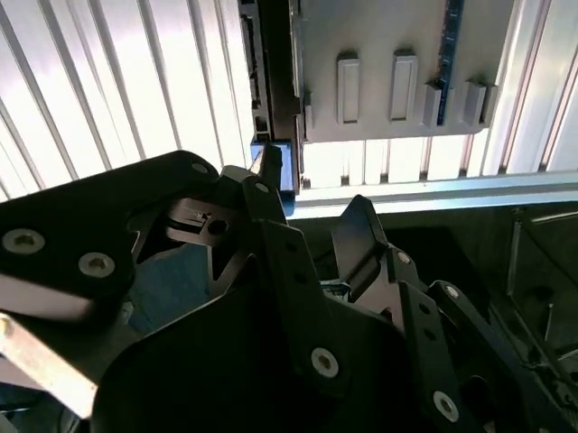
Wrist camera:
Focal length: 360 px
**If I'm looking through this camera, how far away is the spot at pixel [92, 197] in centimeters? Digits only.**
8

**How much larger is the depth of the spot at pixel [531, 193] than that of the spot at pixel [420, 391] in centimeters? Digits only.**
30

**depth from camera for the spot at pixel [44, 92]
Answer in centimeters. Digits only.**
32

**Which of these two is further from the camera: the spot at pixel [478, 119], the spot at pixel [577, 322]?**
spot at pixel [577, 322]

